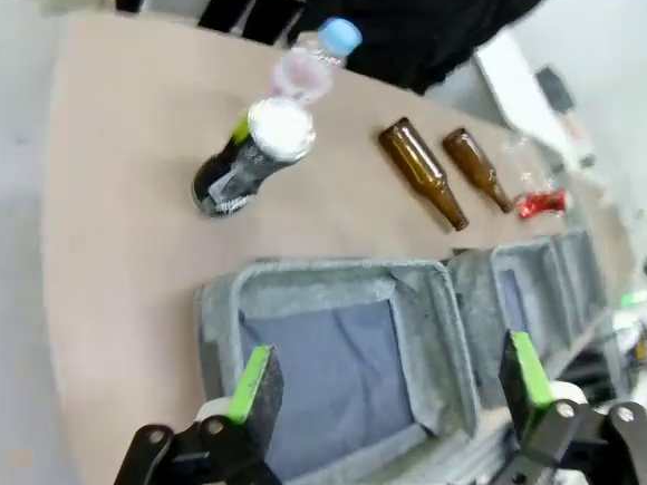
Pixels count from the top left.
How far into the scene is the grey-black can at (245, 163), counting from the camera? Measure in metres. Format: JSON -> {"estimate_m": 0.314}
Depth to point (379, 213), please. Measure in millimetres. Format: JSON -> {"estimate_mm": 534}
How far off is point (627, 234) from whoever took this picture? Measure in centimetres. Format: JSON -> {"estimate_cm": 229.2}
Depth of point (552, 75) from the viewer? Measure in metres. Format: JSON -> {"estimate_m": 1.690}
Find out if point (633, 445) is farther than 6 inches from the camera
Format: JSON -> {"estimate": false}
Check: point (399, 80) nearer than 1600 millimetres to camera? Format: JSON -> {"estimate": true}
